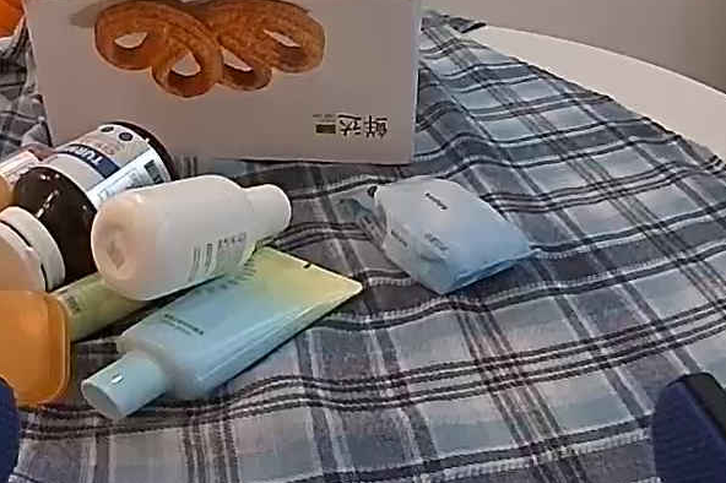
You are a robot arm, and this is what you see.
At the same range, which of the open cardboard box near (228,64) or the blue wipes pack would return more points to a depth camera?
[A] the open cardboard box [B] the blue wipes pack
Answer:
[A]
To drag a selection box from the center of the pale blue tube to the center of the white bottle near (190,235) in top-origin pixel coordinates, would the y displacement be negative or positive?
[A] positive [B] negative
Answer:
[B]
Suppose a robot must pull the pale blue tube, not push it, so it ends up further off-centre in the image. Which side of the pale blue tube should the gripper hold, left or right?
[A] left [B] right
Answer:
[A]
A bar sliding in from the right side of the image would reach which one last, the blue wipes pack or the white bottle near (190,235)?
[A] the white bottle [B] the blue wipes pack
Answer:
[A]
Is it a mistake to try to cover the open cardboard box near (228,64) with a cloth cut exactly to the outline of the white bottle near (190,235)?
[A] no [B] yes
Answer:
[B]
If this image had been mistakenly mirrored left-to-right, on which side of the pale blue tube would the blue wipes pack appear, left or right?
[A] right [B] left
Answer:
[B]
